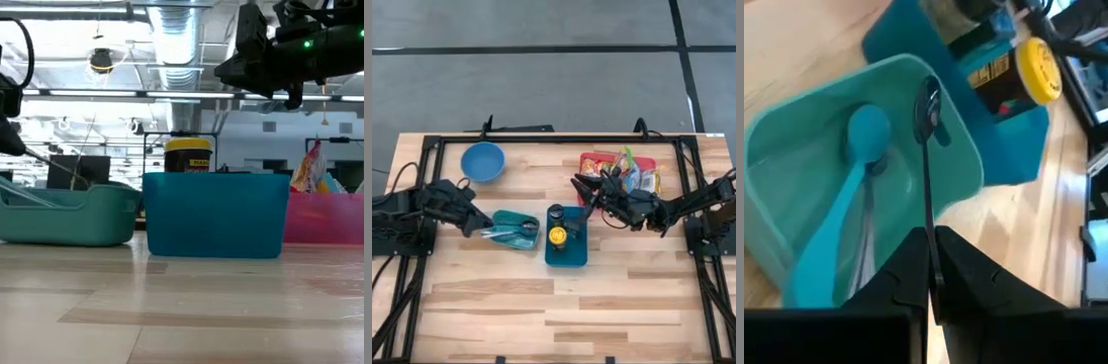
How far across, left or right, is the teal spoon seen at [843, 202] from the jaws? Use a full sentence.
The sideways correction needed to align the end effector with the teal spoon seen at [843, 202] is 1.6 inches left.
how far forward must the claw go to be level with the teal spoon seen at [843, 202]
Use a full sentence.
The fingertips would draw level with the teal spoon seen at [843, 202] after a forward move of 2.0 inches.
